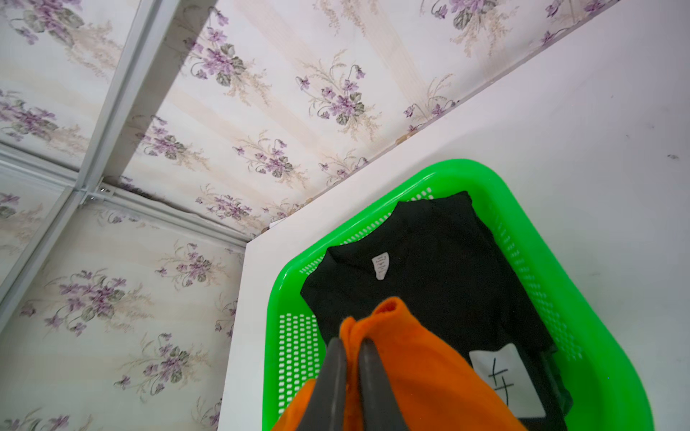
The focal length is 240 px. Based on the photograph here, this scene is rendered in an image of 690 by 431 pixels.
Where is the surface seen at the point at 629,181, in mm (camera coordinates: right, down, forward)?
(285, -31, 244)

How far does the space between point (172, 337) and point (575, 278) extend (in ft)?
2.461

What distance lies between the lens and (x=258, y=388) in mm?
485

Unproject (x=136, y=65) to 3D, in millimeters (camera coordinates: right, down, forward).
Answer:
(-287, -188, 327)

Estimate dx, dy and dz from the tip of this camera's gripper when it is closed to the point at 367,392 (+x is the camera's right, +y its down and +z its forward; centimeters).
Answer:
(0.5, -0.3, -2.6)

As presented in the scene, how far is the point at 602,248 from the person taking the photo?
0.785 feet

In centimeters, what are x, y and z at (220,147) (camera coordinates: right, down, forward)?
(-26.8, -13.1, 51.0)

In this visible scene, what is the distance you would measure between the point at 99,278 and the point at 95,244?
0.234ft

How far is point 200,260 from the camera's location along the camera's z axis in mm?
675

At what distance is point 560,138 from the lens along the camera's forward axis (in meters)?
0.298

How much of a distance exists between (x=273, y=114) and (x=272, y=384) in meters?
0.416

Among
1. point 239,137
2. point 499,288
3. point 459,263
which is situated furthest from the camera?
point 239,137

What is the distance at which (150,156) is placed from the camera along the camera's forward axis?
519 millimetres

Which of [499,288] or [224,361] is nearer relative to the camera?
[499,288]

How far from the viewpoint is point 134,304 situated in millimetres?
538

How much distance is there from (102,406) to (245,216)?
44.4cm

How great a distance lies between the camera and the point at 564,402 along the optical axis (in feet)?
0.641

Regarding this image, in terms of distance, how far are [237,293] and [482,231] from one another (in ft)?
2.260

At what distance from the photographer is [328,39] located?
1.202 feet

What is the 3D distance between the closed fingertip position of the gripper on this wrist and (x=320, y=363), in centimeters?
33.1

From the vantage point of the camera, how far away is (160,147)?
1.650 feet

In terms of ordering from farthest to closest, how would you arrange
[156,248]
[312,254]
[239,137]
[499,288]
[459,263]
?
[156,248]
[239,137]
[312,254]
[459,263]
[499,288]

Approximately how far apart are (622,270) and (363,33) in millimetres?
406

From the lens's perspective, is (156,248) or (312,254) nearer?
(312,254)

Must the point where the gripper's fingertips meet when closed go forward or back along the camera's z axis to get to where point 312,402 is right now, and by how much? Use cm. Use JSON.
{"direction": "back", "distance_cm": 3.0}

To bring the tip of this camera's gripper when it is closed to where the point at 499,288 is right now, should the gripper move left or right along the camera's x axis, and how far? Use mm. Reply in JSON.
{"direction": "right", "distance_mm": 152}
